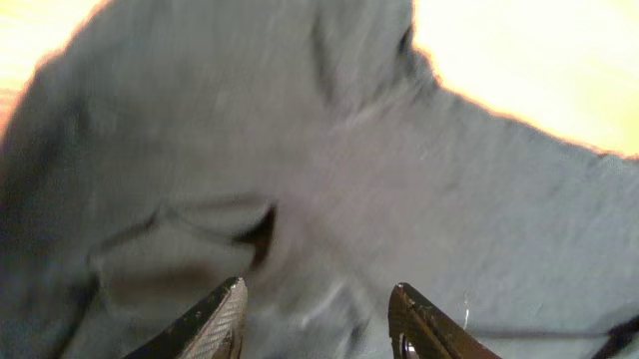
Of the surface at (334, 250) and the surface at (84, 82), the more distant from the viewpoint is the surface at (334, 250).
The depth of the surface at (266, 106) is 6.0 inches.
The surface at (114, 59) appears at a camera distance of 4.9 inches.
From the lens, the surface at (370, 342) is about 7.0 inches away.
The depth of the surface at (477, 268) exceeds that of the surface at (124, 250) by 3.7 inches.
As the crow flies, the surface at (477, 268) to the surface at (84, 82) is 9.4 inches.
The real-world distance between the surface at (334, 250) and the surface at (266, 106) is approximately 3.2 inches.
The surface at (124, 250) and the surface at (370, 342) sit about 5.2 inches from each other.
